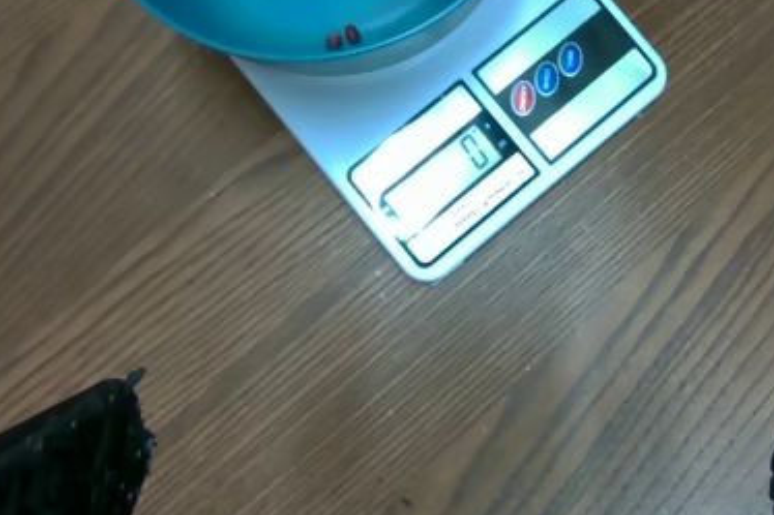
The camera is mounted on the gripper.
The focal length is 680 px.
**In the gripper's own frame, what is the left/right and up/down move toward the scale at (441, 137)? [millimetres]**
left by 14, down by 43

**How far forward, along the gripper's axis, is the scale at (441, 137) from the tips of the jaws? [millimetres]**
208

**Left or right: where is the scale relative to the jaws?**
left

